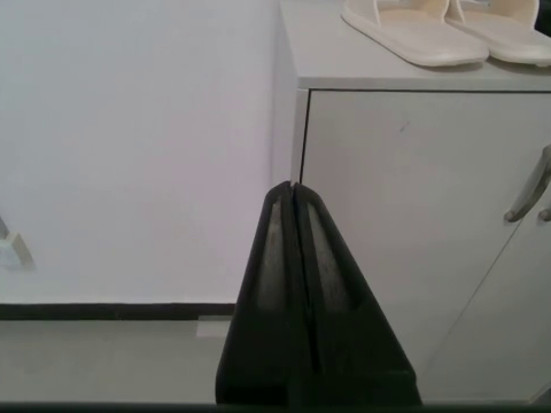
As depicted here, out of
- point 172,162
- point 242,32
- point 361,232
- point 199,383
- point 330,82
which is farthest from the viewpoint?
point 199,383

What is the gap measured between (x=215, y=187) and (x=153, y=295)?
0.284m

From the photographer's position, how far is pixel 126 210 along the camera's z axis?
56.5 cm

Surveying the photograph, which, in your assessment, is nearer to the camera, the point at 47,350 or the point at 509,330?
the point at 509,330

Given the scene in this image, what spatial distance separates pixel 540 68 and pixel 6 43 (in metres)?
0.518

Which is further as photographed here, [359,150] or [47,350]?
[47,350]

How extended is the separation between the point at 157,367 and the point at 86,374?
0.127 m

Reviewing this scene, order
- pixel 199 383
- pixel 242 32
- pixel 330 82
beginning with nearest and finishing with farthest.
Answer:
pixel 330 82, pixel 242 32, pixel 199 383

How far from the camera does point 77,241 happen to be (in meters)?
0.597

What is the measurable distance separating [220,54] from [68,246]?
16.00 inches

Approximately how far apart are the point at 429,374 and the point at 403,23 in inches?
17.73

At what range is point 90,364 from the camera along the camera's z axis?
0.669 metres

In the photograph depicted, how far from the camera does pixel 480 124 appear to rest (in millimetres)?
262

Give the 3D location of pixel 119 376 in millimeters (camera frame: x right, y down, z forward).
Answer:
(-283, 310, 659)

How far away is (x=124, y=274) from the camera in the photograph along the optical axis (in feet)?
2.152

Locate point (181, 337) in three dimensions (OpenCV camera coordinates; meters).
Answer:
(-0.183, 0.257, 0.717)

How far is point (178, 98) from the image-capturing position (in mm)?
465

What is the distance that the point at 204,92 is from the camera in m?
0.462

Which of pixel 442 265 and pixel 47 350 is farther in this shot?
pixel 47 350

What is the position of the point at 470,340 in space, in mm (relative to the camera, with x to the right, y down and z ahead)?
(236, 162, 456)

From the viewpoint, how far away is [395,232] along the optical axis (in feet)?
1.057

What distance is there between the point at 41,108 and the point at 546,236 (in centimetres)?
57.5

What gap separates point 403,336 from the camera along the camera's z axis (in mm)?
444
